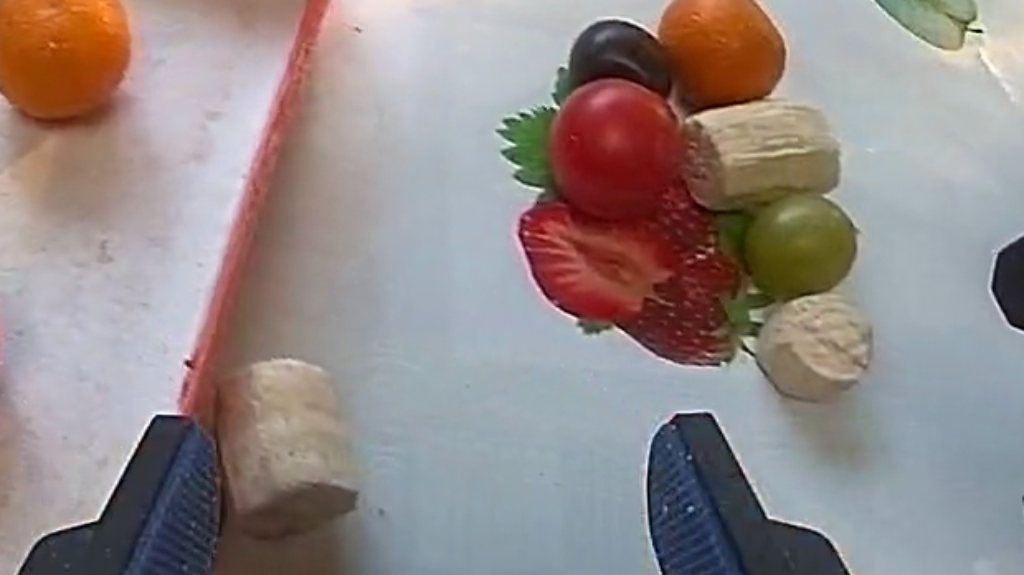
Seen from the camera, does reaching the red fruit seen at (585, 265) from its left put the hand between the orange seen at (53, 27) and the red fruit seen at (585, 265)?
yes
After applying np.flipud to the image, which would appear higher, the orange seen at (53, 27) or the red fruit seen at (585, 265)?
the red fruit
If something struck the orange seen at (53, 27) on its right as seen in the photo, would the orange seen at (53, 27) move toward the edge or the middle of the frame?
the edge
